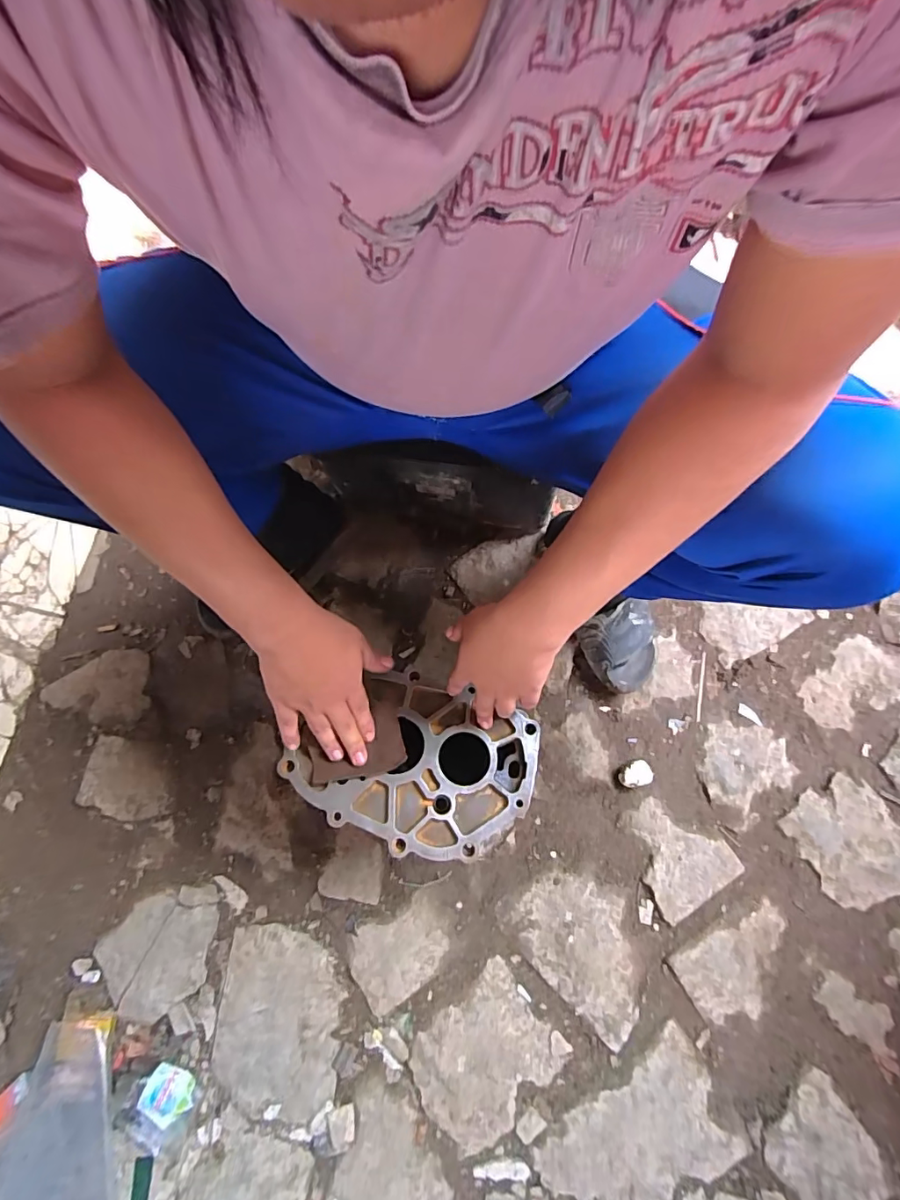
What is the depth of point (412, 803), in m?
0.55
